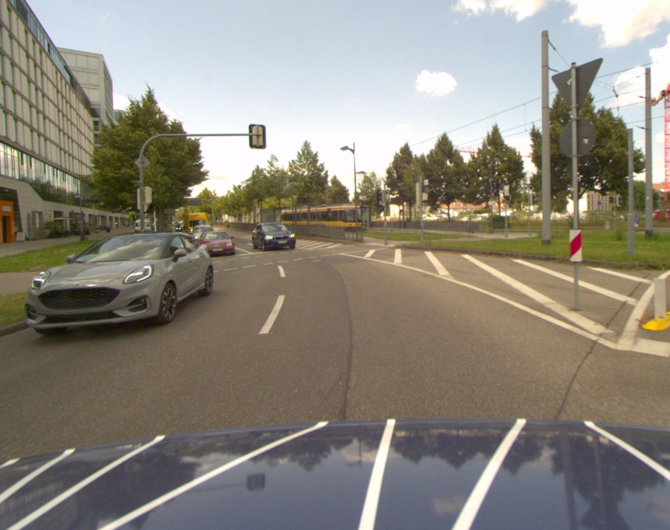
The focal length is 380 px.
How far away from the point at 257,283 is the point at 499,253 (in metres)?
8.12

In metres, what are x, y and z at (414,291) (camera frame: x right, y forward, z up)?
(1.81, 8.52, -0.58)

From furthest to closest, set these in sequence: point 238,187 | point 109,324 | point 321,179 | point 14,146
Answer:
point 238,187 → point 14,146 → point 321,179 → point 109,324

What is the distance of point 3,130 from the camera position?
41.7 meters

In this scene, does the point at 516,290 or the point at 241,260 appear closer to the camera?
the point at 516,290

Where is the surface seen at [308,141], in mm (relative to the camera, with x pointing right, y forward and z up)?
(-2167, 33908, 10970)

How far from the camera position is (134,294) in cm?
624

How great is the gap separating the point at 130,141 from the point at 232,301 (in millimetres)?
24122

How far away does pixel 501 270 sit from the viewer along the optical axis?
1036 cm

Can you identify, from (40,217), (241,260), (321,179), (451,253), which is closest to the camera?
(451,253)

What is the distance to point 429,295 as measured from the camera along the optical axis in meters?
7.95

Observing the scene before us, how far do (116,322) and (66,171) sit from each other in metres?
73.3

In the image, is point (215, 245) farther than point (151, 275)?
Yes

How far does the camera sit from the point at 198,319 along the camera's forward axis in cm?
772

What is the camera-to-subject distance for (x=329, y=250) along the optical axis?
70.3ft

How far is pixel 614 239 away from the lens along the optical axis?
18.9 metres

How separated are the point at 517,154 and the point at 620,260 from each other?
120ft

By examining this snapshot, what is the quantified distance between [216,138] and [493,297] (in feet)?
39.6

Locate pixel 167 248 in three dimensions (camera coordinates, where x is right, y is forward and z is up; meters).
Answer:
(-3.00, 7.63, 0.33)

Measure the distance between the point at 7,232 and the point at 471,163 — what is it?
48.3 metres

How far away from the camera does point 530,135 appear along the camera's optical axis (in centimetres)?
3552

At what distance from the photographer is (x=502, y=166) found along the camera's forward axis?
131 feet

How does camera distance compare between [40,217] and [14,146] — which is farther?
[40,217]
